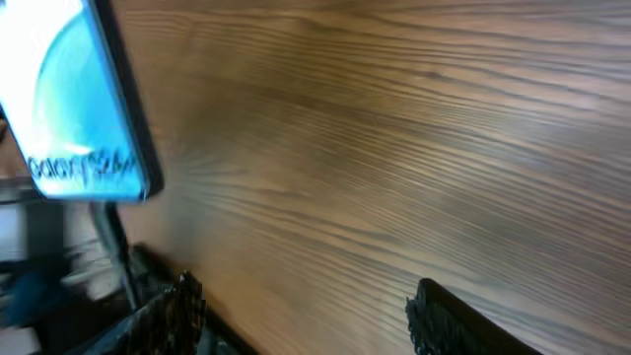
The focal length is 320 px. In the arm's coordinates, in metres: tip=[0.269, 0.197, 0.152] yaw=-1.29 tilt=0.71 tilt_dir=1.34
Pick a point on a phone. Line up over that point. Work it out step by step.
Phone: at (71, 106)
Spot straight below the gripper: (452, 207)
Error right in the picture ~ -0.065 m
Error up in the picture ~ 0.055 m
Picture right, in the arm's axes = (cos(yaw), sin(yaw)) = (cos(-1.29), sin(-1.29)) = (0.277, -0.961)
Picture up, in the arm's axes = (-sin(yaw), cos(yaw)) = (0.961, 0.277)
Move = error right * picture right + error up * picture up = -0.065 * (0.277, -0.961) + 0.055 * (0.961, 0.277) = (0.035, 0.078) m
New position = tip + move = (0.269, 0.197) + (0.035, 0.078) = (0.304, 0.275) m
Length of the move = sqrt(0.035**2 + 0.078**2) = 0.085 m
Lined up before moving (within 0.02 m)? 0.085 >= 0.02, so no
